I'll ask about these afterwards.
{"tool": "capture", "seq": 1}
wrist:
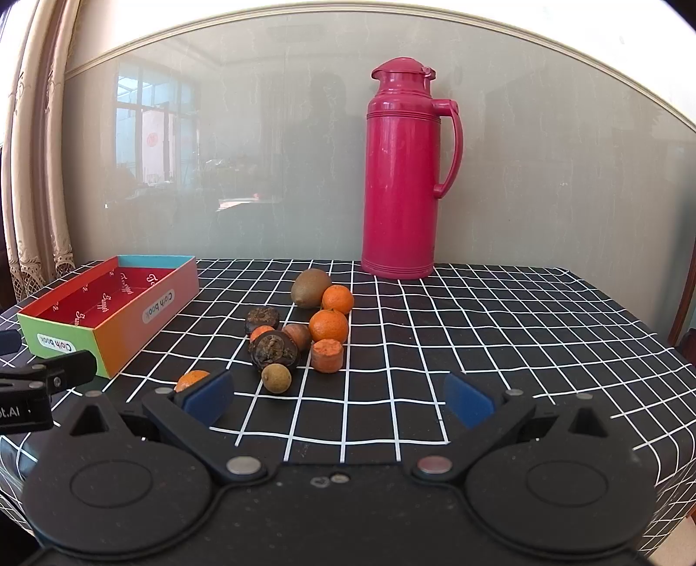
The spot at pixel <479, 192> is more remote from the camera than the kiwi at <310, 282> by 18.2 cm.
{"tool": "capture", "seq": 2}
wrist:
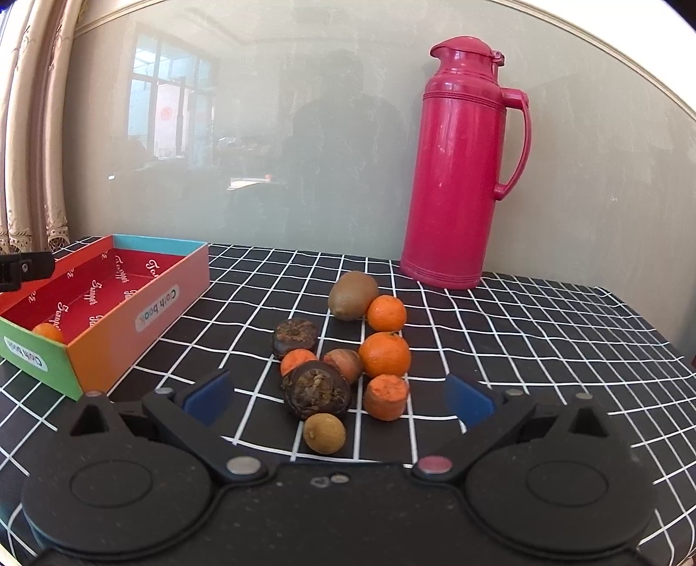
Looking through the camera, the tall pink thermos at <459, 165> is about 39.5 cm away.
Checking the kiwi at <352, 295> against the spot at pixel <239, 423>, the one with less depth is the spot at pixel <239, 423>.
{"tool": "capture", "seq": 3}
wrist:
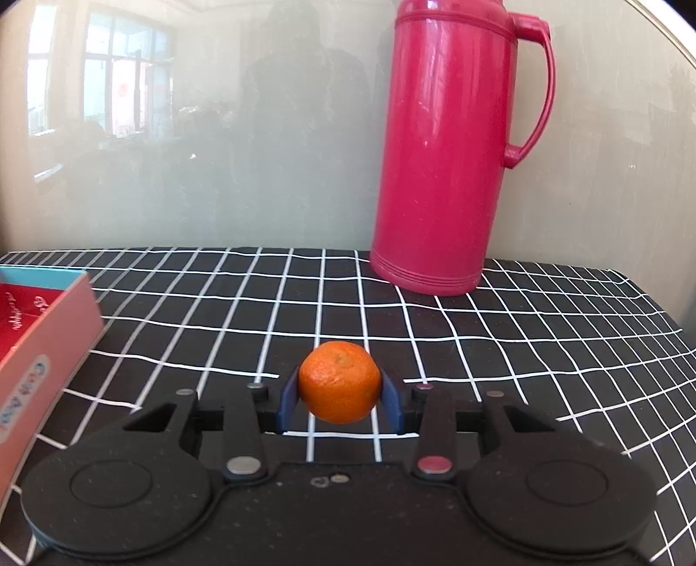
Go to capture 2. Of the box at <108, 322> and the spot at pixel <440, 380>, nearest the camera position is the box at <108, 322>.
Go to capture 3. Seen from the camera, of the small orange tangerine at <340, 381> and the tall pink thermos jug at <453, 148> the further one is the tall pink thermos jug.
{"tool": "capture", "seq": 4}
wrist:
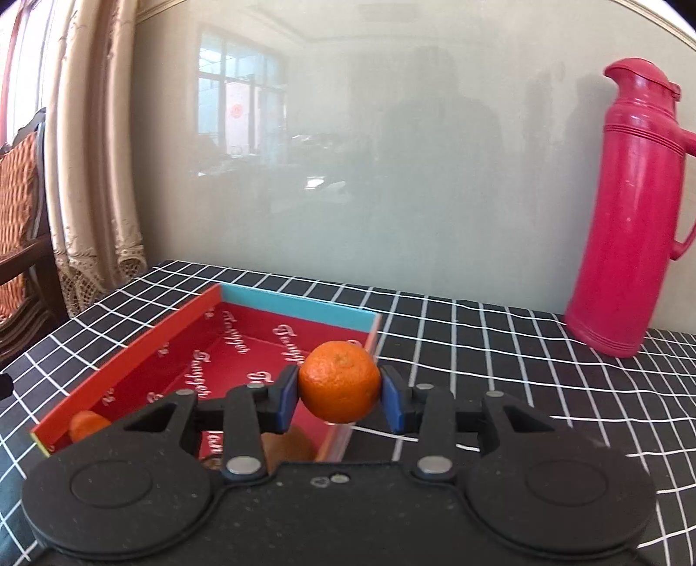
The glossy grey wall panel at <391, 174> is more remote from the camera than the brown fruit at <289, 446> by 27.8 cm.
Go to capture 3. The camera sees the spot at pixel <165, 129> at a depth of 33.7 cm.
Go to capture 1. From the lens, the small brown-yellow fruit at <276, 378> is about 25.7 cm away.
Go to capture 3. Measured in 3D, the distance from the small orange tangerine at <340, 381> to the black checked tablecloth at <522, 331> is 23.9 cm.
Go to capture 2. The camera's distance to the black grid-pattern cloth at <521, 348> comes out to 31.6 cm.
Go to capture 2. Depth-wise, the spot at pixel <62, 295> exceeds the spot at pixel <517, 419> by 21.1 cm.
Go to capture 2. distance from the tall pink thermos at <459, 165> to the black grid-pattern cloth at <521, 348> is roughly 25.1 cm
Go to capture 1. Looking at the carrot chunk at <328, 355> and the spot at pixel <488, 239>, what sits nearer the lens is the carrot chunk at <328, 355>.
